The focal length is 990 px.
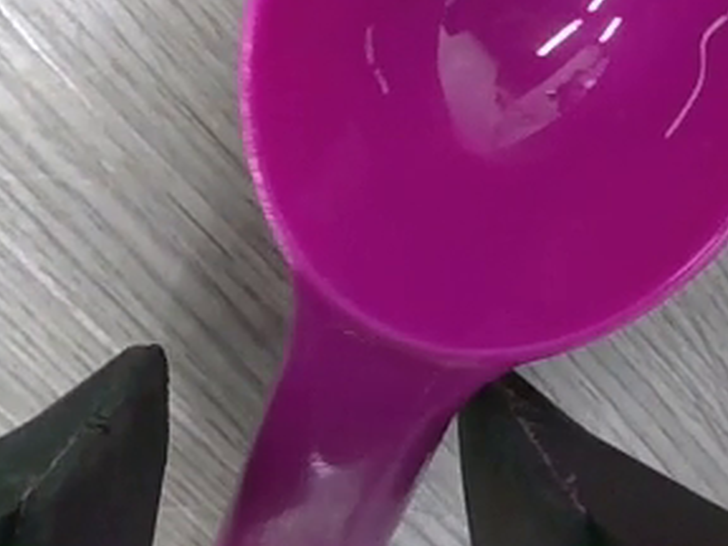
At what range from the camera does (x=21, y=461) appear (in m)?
0.10

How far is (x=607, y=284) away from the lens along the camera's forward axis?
0.370ft

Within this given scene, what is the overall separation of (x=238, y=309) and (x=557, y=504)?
0.08 meters

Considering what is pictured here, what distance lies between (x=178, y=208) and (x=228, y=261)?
0.038 feet

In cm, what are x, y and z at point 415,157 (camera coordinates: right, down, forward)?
(0.6, -1.3, 11.2)

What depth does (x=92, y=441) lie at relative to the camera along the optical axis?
0.10m

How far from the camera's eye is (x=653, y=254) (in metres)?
0.11

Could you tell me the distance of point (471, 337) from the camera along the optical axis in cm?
11.2

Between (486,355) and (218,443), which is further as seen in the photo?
(218,443)

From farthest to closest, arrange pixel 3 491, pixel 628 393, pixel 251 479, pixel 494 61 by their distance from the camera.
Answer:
pixel 628 393
pixel 251 479
pixel 494 61
pixel 3 491

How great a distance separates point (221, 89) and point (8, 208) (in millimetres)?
38

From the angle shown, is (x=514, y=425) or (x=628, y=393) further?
(x=628, y=393)

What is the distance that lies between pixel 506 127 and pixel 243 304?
6.0cm

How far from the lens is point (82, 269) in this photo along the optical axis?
0.15m

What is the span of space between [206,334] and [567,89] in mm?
74

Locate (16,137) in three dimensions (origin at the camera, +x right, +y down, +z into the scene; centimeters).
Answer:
(-5.2, -2.0, 14.5)

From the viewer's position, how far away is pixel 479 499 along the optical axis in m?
0.13

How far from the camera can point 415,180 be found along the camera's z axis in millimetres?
112

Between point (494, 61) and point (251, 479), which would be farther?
point (251, 479)

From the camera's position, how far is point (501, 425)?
0.12 m

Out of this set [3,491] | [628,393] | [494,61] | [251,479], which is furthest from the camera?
[628,393]

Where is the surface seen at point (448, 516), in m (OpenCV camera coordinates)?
(0.015, 0.042, 0.174)
